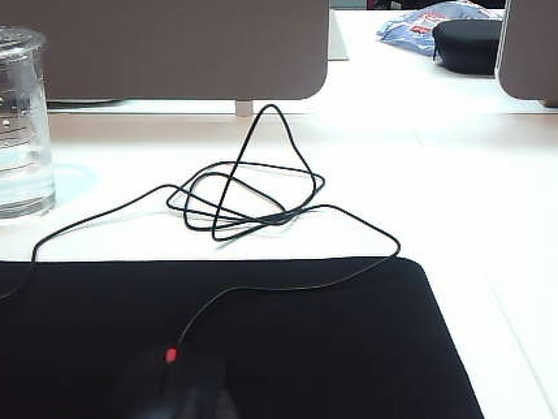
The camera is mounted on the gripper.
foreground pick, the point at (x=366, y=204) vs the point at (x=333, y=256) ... the point at (x=333, y=256)
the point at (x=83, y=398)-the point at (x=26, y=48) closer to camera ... the point at (x=83, y=398)
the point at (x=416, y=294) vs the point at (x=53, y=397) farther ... the point at (x=416, y=294)
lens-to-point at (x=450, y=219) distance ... 495 mm
